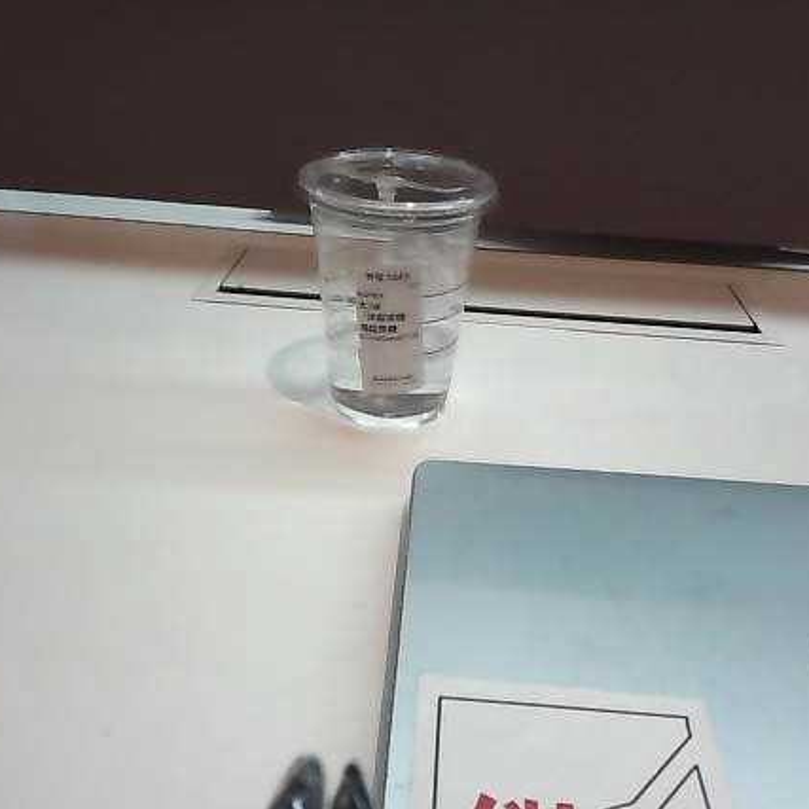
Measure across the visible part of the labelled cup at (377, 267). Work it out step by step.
Physical span ≈ 13.7 cm
Edges: (342, 412), (406, 150)
Span in pixels = √((406 − 342)² + (412 − 150)²) = 270 px
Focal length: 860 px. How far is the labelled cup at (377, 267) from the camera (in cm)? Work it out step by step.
Depth = focal length × physical span / span in pixels = 860 × 13.7 / 270 = 43.6 cm
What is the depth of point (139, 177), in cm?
69.2
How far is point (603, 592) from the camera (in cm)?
31.9
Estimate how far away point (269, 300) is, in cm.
59.3
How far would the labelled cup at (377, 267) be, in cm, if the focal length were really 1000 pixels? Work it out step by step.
Depth = focal length × physical span / span in pixels = 1000 × 13.7 / 270 = 50.7 cm
